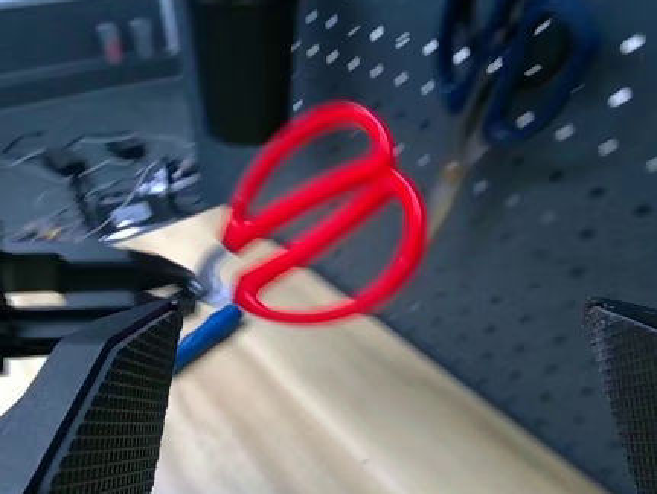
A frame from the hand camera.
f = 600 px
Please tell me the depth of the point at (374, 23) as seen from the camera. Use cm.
about 37.0 cm
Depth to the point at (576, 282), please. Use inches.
about 12.8 in
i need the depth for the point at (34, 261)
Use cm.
about 24.3 cm
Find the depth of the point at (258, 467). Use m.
about 0.397 m
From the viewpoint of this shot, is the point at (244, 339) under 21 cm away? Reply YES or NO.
NO
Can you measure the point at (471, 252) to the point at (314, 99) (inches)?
about 6.5 in
